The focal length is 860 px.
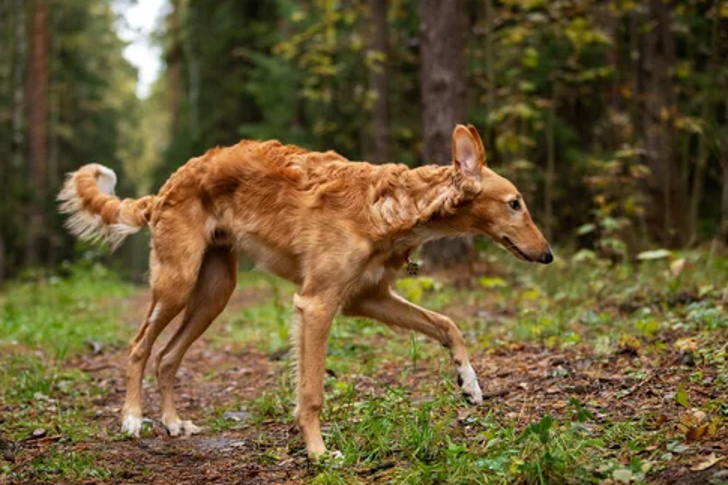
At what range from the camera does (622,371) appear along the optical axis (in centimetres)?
597

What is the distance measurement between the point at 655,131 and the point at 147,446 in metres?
9.90

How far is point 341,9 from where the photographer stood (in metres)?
18.7

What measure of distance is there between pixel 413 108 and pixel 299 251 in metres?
13.1

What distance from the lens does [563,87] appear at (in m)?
16.7

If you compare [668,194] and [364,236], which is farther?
[668,194]

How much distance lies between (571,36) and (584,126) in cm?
571

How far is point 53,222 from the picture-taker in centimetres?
2961

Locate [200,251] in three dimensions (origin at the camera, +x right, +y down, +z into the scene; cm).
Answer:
(-119, 6, 627)

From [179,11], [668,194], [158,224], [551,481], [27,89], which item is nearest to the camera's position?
[551,481]

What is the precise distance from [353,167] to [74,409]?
9.77ft

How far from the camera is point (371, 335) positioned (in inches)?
347

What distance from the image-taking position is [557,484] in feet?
12.8

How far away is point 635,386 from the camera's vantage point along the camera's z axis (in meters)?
5.50

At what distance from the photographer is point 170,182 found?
6477mm

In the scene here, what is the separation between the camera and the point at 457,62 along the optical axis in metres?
12.2

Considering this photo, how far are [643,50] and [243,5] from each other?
12.0 meters

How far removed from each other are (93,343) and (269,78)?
10.1m

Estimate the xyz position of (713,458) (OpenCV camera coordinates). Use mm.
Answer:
(1592, 983, 3907)

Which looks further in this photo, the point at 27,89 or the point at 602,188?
the point at 27,89

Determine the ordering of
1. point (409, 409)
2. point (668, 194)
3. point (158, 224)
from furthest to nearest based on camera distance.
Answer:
point (668, 194) → point (158, 224) → point (409, 409)

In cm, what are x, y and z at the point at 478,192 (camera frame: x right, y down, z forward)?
(74, -32, 555)

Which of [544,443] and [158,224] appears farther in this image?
[158,224]
